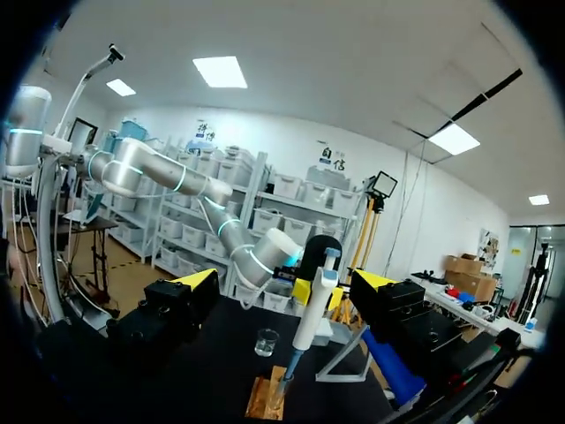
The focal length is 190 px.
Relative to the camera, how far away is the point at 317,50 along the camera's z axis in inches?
47.68

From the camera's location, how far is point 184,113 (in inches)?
104.79

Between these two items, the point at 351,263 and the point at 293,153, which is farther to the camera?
the point at 293,153

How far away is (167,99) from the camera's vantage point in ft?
8.084

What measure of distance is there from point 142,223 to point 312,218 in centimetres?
236.7

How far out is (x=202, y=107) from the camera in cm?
265.3

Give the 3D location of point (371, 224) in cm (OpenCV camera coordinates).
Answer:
(114.0, 24.7, 232.0)

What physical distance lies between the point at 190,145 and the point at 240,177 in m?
1.294

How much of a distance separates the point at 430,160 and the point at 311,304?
3314 millimetres

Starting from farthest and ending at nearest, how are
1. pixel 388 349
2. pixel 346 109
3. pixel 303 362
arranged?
pixel 346 109, pixel 303 362, pixel 388 349

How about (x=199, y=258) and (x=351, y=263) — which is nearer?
(x=351, y=263)

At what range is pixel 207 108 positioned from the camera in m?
2.646

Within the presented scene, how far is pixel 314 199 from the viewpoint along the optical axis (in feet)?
6.439

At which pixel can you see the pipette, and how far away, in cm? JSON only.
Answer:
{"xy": [311, 322], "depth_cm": 19.2}

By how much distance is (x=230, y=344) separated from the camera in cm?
46.6

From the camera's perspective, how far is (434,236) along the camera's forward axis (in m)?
2.337

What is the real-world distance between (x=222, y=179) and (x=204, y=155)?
0.404 metres

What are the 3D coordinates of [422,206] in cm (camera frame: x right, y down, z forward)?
(215.6, -0.3, 238.4)
